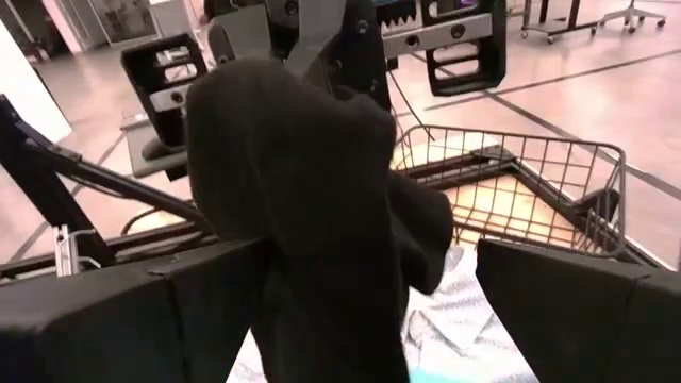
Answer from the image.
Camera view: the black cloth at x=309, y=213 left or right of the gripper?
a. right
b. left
b
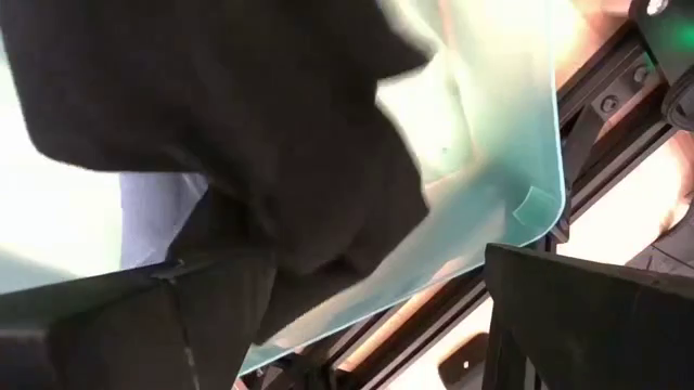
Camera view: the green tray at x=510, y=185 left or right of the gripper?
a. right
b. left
a
